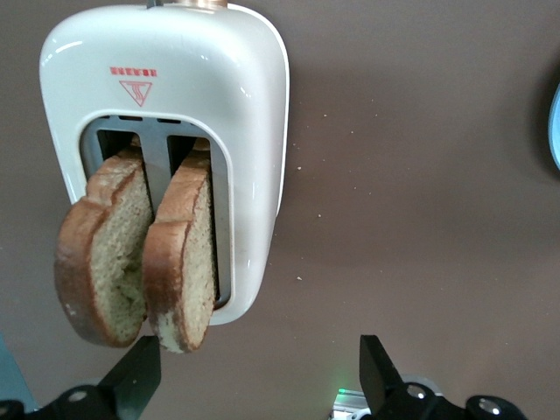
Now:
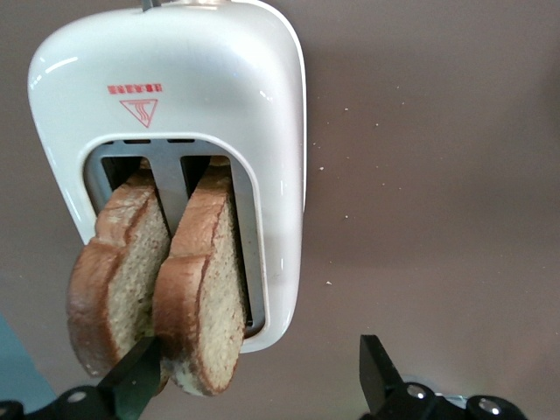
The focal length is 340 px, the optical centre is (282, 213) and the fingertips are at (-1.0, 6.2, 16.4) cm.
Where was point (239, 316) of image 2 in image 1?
[210, 288]
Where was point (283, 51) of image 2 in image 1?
[265, 55]
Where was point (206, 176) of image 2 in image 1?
[190, 157]
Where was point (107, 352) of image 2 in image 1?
[85, 293]
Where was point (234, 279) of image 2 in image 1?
[209, 253]
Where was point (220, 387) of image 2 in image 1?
[194, 344]
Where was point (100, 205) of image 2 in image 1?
[91, 172]
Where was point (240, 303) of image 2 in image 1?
[212, 276]
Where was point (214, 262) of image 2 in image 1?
[194, 229]
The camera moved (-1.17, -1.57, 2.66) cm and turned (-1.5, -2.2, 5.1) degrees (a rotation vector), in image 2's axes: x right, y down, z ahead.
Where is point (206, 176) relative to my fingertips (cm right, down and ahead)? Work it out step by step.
Same point in image 1: (190, 157)
Lens distortion: small
Corrected for the turn = (190, 157) rotated by (1.5, 2.2, -5.1) degrees = (199, 156)
Parallax in y = 156 - 176 = -20 px
Pixels from centre = 156 - 213 = -57 px
Depth = (focal length × move down - pixels from centre × move ahead) / parallax = (340 × (-1.57) - (-57) × 2.66) / (-20) = (-533.8 - (-151.62)) / (-20) = -382.18 / (-20) = 19.1 cm
Right of the camera = (x - centre x) × depth / focal length = (206 - 282) × 19.1 / 340 = -4.3 cm
Down from the camera = (y - centre y) × depth / focal length = (176 - 213) × 19.1 / 340 = -2.1 cm
Offset = (right, down, depth) - fingertips = (-4.3, -2.1, 19.1) - (-1.0, 6.2, 16.4) = (-3.3, -8.3, 2.7) cm
Between the fingers? no
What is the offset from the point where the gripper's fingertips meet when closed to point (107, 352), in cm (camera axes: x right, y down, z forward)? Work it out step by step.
Same point in image 1: (85, 293)
Lens distortion: small
Corrected for the turn = (85, 293) rotated by (1.5, 2.2, -5.1) degrees = (110, 298)
Parallax in y = 298 - 352 = -54 px
Pixels from centre = 298 - 213 = 85 px
Depth = (focal length × move down - pixels from centre × move ahead) / parallax = (340 × (-1.57) - 85 × 2.66) / (-54) = (-533.8 - 226.1) / (-54) = -759.9 / (-54) = 14.1 cm
Right of the camera = (x - centre x) × depth / focal length = (107 - 282) × 14.1 / 340 = -7.3 cm
Down from the camera = (y - centre y) × depth / focal length = (352 - 213) × 14.1 / 340 = 5.8 cm
Offset = (right, down, depth) - fingertips = (-7.3, 5.8, 14.1) - (-1.0, 6.2, 16.4) = (-6.3, -0.4, -2.3) cm
Between the fingers? no
